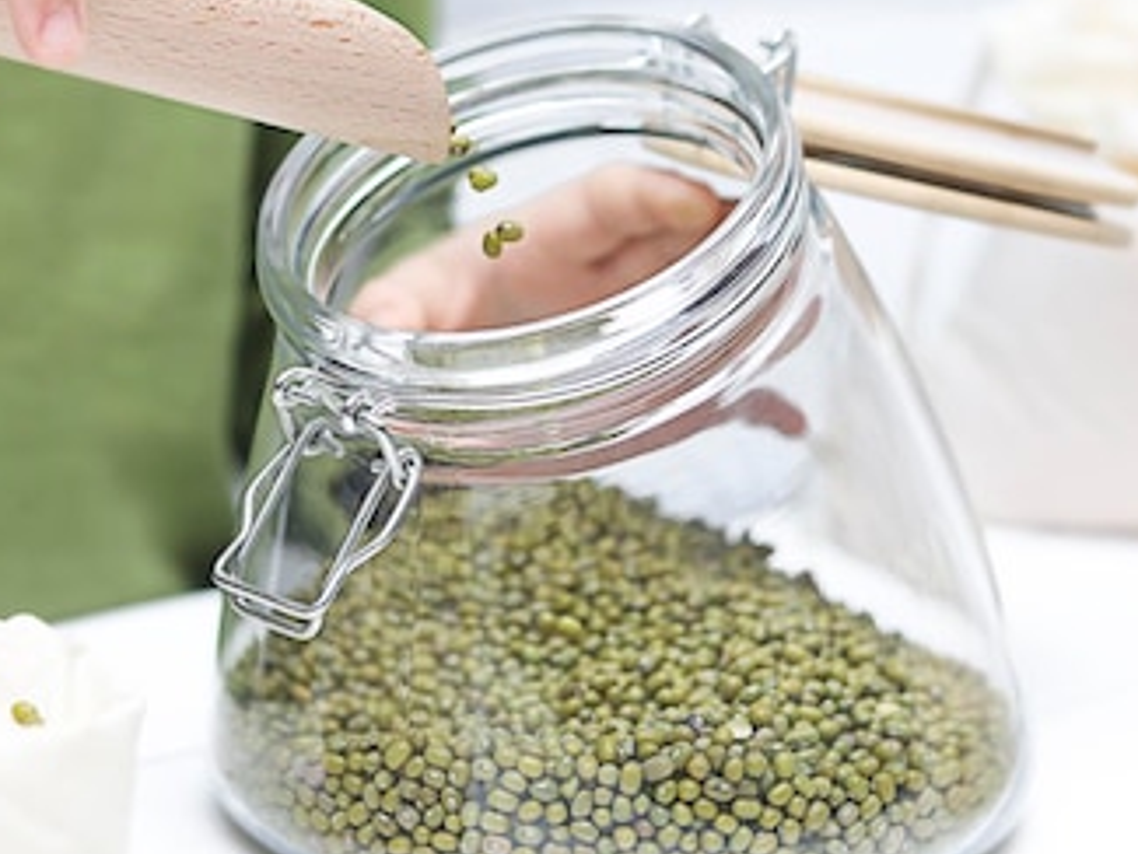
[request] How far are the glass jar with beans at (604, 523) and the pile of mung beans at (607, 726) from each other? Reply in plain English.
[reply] My estimate is 4.6 cm.
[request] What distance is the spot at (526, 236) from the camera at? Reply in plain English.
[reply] I'd estimate 90.0 cm.
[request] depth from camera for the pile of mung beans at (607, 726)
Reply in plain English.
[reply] Roughly 77.4 cm from the viewpoint.
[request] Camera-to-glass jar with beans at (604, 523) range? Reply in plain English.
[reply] 80.0 cm or so.
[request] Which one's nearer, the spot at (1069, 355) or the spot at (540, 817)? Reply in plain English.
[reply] The spot at (540, 817) is closer.
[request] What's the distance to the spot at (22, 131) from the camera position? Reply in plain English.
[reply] Estimated at 111.1 cm.
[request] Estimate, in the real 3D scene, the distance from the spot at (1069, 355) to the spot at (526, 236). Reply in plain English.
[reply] 20.1 cm or so.
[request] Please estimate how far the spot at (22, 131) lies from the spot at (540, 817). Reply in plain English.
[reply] About 39.3 cm apart.
